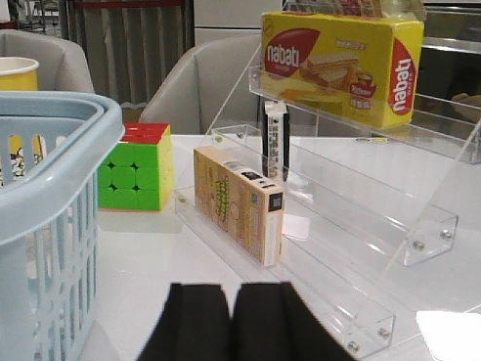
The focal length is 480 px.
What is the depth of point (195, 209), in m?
0.60
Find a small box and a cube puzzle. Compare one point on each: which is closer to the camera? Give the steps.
Small box: at (238, 202), depth ≈ 50.1 cm
Cube puzzle: at (136, 166), depth ≈ 58.6 cm
Compare the depths: 50.1 < 58.6
Closer to the camera: small box
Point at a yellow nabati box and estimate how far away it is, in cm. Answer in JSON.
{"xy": [343, 64], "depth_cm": 45.1}
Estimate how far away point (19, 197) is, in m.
0.20
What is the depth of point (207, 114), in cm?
106.1
